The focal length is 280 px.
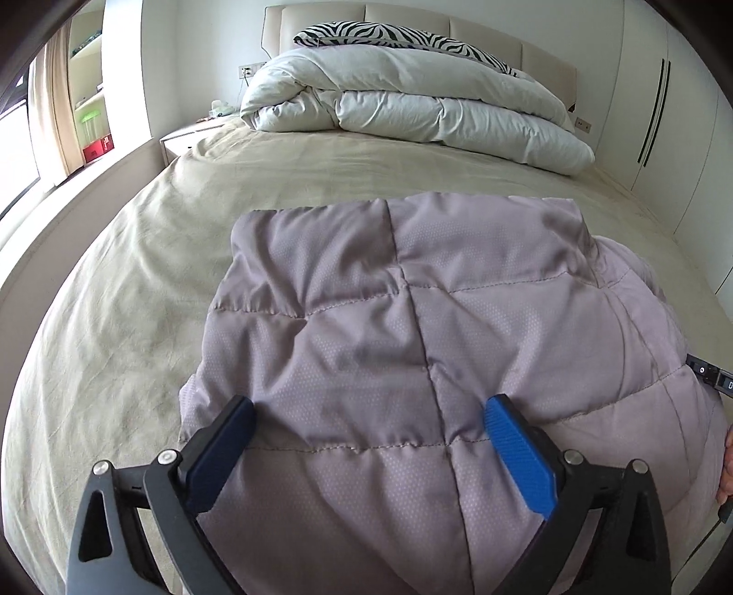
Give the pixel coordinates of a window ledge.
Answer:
[68, 182]

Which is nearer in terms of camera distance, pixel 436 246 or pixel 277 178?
pixel 436 246

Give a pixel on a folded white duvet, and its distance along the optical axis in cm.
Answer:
(412, 105), 50.1 cm

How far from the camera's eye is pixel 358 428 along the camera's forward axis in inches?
4.06

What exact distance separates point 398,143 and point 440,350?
19.80 inches

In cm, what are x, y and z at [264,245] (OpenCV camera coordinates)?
(-5.9, -4.1, 15.2)

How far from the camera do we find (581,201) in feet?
1.555

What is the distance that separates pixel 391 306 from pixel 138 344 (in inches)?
7.50

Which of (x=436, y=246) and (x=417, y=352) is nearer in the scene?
(x=417, y=352)

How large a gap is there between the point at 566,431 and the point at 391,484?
0.266 ft

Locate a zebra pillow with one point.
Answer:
[393, 34]

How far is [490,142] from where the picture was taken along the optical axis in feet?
1.763

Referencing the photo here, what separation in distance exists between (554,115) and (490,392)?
82.7 cm

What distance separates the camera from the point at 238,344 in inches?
4.83

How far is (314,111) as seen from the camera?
523 mm

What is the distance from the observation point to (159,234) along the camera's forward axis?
24.6cm

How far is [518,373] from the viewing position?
110mm

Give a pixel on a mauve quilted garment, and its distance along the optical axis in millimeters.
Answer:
(412, 347), 118 millimeters

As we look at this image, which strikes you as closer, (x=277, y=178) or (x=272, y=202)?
(x=272, y=202)

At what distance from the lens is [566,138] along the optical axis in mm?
496

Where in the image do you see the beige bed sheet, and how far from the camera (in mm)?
(137, 284), 194 mm

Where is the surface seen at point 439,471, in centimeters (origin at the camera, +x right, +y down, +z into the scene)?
(2.7, 5.9, 9.2)
